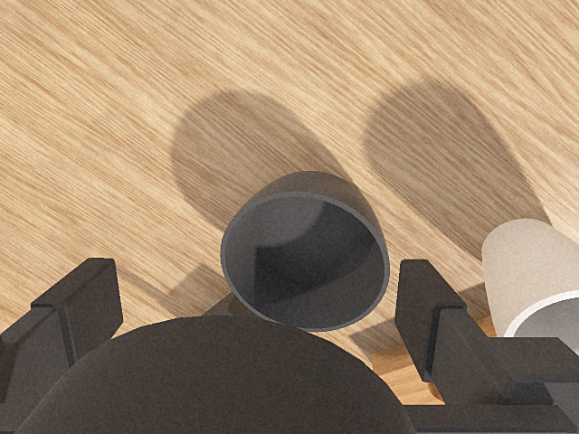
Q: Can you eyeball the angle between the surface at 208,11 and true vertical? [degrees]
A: 90°
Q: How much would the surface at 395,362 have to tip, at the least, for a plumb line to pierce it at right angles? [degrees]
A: 90°
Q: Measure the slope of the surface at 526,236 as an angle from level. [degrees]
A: 81°
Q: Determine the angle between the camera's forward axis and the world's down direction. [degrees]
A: 31°
